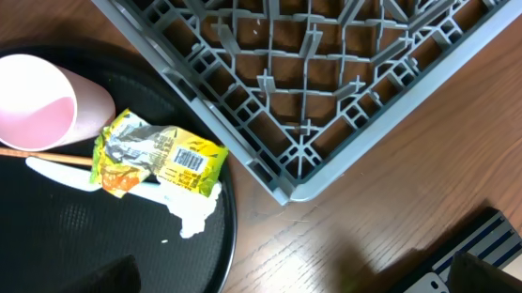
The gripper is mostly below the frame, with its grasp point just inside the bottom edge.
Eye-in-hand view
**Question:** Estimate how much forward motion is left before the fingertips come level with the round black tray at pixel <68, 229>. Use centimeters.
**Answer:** 20.4 cm.

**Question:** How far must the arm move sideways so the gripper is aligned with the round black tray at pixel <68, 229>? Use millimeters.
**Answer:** Left by 254 mm.

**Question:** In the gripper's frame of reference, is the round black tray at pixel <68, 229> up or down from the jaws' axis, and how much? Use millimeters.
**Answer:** Down by 132 mm.

